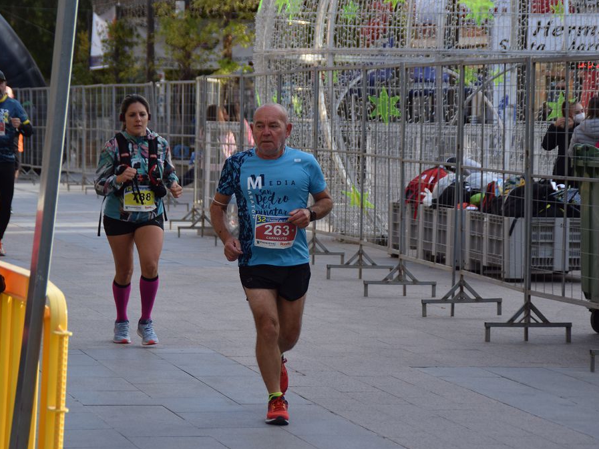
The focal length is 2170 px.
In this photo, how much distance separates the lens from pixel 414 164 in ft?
68.7

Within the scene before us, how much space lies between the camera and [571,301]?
1579 cm

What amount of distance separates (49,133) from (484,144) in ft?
38.8

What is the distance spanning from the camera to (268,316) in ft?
38.0

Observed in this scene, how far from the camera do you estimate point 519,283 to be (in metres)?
17.8

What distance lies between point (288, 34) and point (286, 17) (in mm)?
235

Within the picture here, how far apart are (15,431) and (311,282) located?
50.2ft

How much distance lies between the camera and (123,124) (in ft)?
53.0

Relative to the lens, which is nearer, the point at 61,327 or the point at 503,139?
the point at 61,327

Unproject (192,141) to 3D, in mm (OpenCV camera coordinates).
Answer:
(-1943, -1518, 39487)

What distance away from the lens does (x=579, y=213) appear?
15.9 m

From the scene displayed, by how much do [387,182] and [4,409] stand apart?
44.9ft

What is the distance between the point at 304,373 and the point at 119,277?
2.37 meters

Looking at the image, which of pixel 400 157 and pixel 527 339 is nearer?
pixel 527 339

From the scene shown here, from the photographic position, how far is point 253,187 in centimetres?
1182

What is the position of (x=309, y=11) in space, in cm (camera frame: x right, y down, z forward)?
(14, -294, 2985)

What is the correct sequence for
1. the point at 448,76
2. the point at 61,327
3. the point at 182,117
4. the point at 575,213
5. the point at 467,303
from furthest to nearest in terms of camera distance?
1. the point at 182,117
2. the point at 448,76
3. the point at 467,303
4. the point at 575,213
5. the point at 61,327

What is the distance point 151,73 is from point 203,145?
3431cm

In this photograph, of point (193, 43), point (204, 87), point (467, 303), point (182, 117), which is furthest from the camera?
point (193, 43)

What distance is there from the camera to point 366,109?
2262cm

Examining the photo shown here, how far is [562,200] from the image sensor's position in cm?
1641

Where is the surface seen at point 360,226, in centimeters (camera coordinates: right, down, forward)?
(64, 2, 2279)

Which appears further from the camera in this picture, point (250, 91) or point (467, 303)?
point (250, 91)
